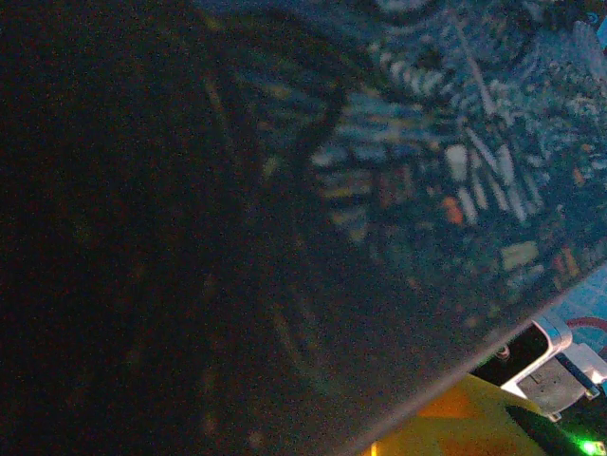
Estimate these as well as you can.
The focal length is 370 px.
Question: What's the z-distance of the surface at (507, 417) from the camera?
[A] 6 centimetres [B] 3 centimetres
Answer: A

Question: how far the surface at (518, 389) from the surface at (503, 427)
[A] 22 centimetres [B] 12 centimetres
Answer: B

Question: From this vantage point, how far off is the surface at (518, 389)?
[A] 15 centimetres [B] 26 centimetres
Answer: A

Question: What's the camera's distance to the surface at (515, 420)?
[A] 1 centimetre [B] 6 centimetres [C] 3 centimetres [D] 2 centimetres
Answer: B

Question: Give me the depth of the surface at (561, 381).
[A] 34 centimetres [B] 14 centimetres [C] 22 centimetres
Answer: B

Question: What is the Euclidean distance between the surface at (563, 313) and the surface at (507, 417)?
[A] 67 centimetres [B] 99 centimetres
Answer: A

